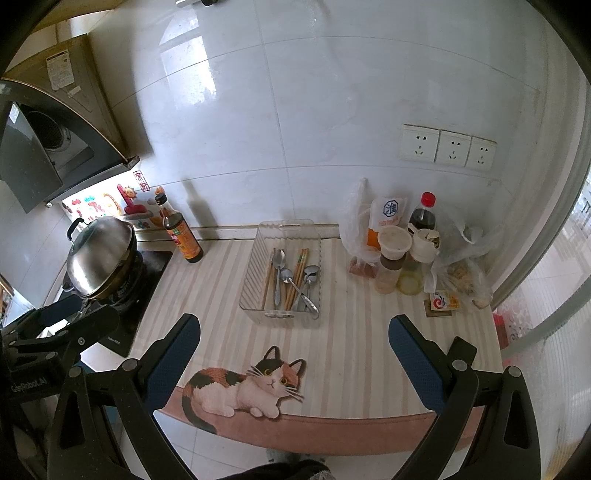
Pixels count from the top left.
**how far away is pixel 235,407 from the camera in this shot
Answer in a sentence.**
In this image, the depth of pixel 235,407 is roughly 39.0 cm.

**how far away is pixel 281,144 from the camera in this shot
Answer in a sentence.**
In this image, the depth of pixel 281,144 is roughly 47.2 cm.

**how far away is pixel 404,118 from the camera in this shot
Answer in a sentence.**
In this image, the depth of pixel 404,118 is roughly 37.4 cm.

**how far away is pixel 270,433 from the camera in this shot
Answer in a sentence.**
In this image, the depth of pixel 270,433 is roughly 34.8 cm.

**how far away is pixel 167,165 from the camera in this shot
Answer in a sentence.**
In this image, the depth of pixel 167,165 is roughly 53.1 cm.

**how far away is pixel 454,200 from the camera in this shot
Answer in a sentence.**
In this image, the depth of pixel 454,200 is roughly 49.4 cm.

